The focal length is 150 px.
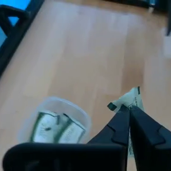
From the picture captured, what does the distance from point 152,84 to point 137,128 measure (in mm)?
270

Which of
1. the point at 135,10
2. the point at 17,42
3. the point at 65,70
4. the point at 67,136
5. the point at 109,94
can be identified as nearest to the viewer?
the point at 67,136

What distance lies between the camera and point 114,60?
0.349 m

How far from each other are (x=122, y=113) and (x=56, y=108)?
156 millimetres

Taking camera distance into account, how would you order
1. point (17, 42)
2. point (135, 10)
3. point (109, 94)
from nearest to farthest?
point (109, 94)
point (17, 42)
point (135, 10)

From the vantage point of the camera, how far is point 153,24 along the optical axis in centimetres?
41.3

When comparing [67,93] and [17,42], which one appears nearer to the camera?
[67,93]

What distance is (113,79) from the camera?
323 millimetres

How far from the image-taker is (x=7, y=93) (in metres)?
0.309

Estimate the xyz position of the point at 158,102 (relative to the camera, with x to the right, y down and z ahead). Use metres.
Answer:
(0.149, 0.034, 0.294)

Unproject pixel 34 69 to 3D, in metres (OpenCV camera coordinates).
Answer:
(-0.104, -0.033, 0.337)

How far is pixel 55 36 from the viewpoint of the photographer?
386 millimetres

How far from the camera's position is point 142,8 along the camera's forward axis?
1.469 feet

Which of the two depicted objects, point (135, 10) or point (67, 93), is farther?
point (135, 10)

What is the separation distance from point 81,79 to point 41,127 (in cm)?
13.5

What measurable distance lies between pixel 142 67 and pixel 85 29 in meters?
0.176

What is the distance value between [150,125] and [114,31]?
0.366 m

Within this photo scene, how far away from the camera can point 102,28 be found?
1.320 feet

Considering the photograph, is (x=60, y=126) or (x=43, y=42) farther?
(x=43, y=42)

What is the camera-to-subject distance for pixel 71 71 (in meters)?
0.334

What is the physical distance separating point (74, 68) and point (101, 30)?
0.139 m

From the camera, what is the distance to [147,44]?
0.375 m

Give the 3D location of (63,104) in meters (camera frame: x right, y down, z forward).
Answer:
(-0.031, 0.027, 0.232)
